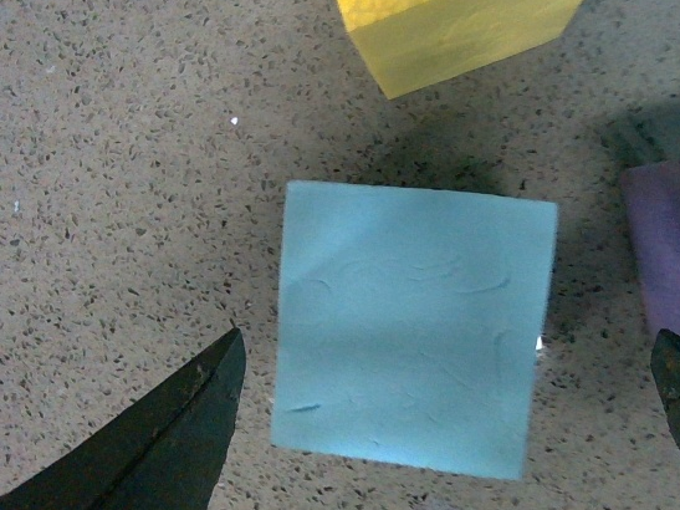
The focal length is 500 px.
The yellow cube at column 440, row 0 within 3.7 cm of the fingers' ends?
nope

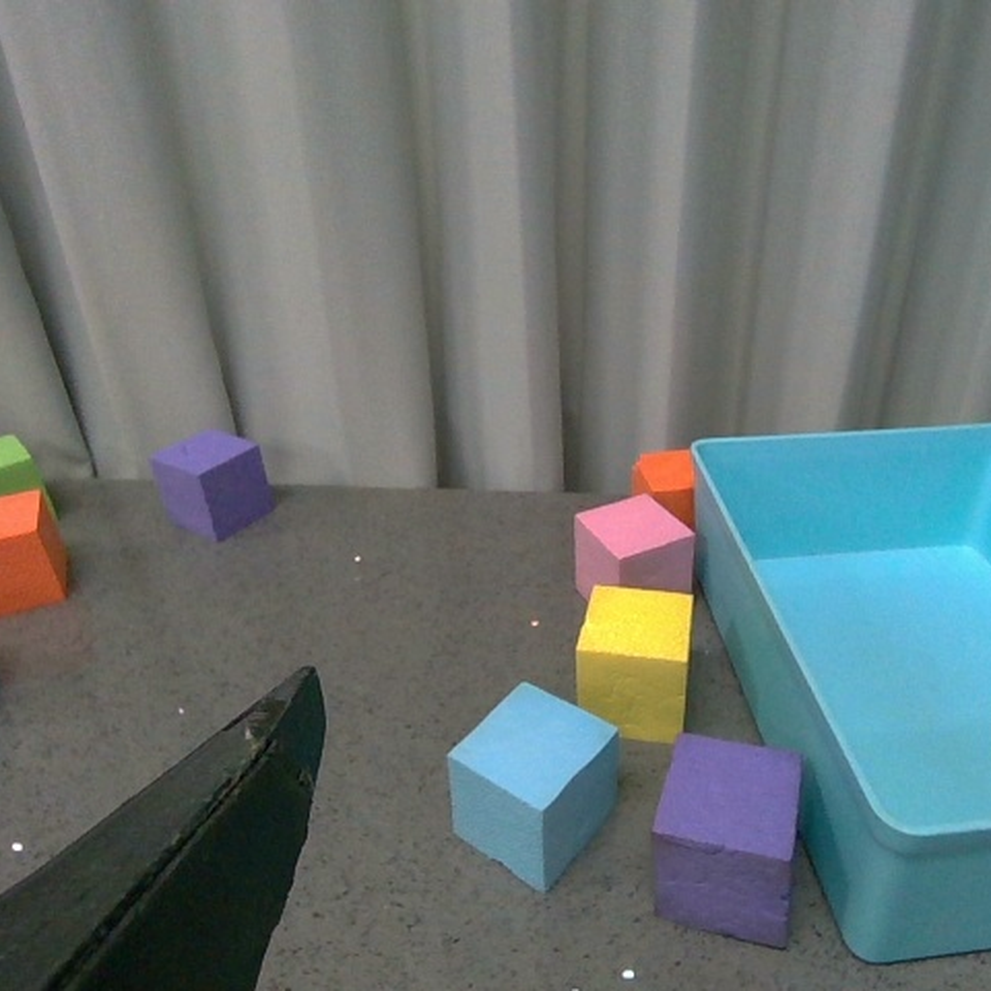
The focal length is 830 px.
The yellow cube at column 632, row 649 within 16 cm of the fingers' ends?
nope

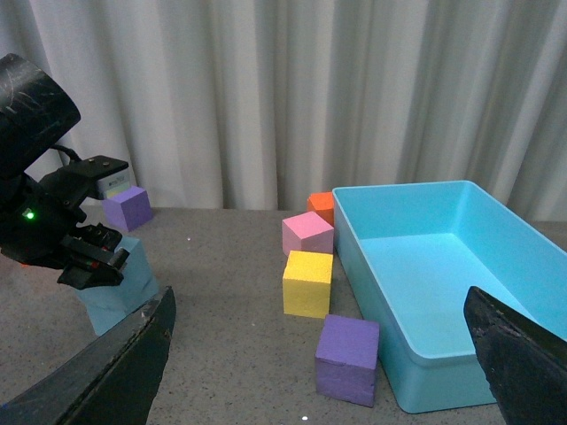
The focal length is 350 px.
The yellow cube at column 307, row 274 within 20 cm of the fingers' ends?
nope

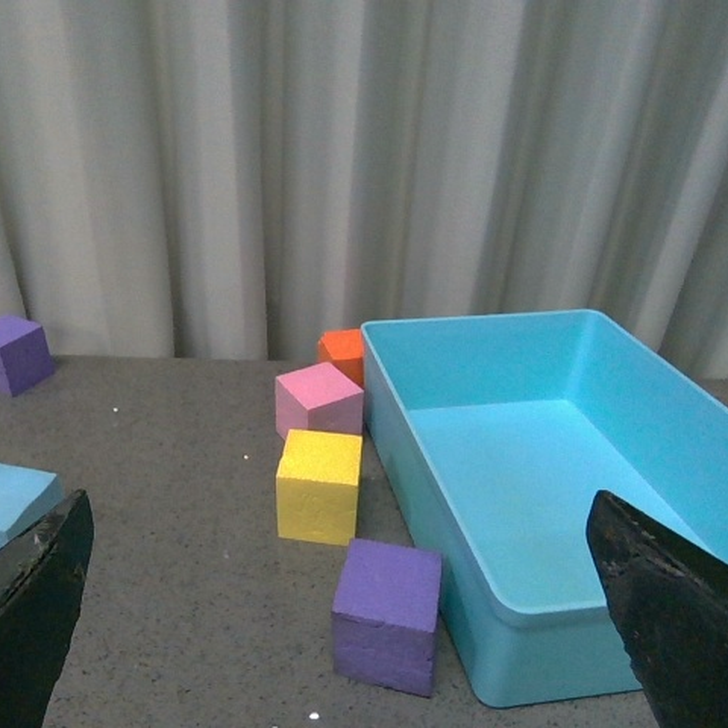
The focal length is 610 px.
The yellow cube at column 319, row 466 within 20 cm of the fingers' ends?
nope

